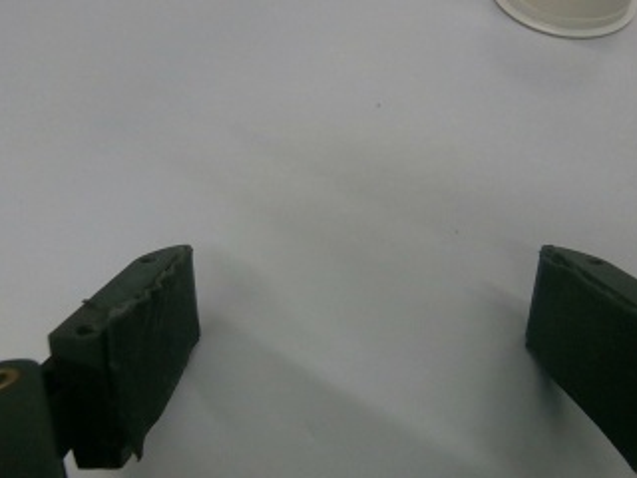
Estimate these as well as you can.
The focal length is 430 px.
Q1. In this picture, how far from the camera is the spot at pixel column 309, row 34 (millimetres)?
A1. About 153 mm

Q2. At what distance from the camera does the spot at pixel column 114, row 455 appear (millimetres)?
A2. About 63 mm

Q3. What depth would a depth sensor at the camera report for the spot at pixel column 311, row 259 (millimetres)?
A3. About 113 mm

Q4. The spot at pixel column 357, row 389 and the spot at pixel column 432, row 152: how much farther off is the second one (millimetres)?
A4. About 31 mm

